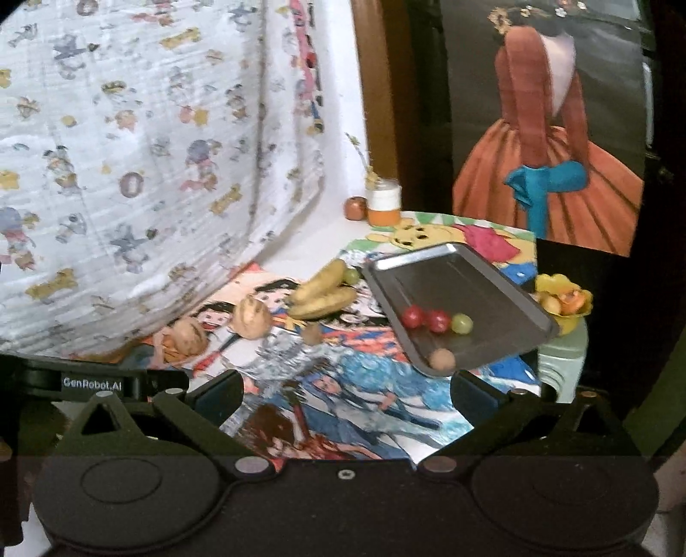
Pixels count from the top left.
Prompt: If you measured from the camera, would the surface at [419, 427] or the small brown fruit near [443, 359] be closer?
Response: The surface at [419, 427].

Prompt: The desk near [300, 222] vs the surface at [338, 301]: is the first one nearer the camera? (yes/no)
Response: No.

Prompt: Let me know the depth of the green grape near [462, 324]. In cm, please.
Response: About 36.5 cm.

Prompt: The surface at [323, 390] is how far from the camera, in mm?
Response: About 319 mm.

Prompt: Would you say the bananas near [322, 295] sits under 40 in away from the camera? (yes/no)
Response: Yes.

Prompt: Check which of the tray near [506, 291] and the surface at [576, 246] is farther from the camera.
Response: The surface at [576, 246].

